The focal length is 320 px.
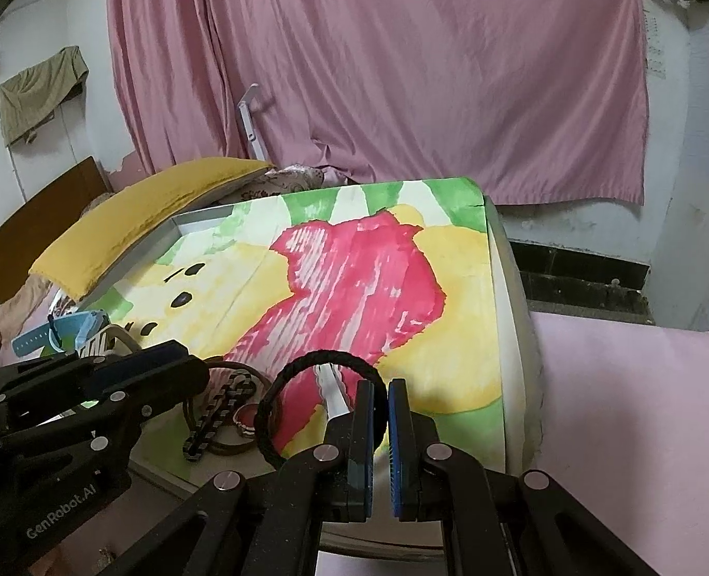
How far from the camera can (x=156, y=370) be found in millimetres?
114

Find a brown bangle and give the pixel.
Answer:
[256,374]

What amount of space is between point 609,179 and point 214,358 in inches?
50.36

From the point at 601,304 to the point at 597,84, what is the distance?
2.946 feet

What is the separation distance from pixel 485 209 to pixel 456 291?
0.082 meters

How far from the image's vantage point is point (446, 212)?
0.787 ft

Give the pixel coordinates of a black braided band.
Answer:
[289, 374]

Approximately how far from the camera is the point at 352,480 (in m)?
0.069

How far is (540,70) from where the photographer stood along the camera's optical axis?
70.8 cm

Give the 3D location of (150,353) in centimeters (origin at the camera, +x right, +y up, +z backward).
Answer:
(-9.8, -2.9, -12.8)

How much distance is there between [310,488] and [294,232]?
0.242 metres

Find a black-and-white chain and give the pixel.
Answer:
(219,416)

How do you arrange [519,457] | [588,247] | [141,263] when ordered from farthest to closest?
1. [588,247]
2. [141,263]
3. [519,457]

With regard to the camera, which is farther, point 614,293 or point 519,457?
point 614,293

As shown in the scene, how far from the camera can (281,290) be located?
230 millimetres

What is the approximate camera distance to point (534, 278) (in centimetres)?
125.0

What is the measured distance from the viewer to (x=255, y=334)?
0.196 metres

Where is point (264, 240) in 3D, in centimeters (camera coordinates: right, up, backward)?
(-8.4, 4.5, -28.7)

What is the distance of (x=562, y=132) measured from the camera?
820 mm

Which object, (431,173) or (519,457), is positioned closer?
(519,457)
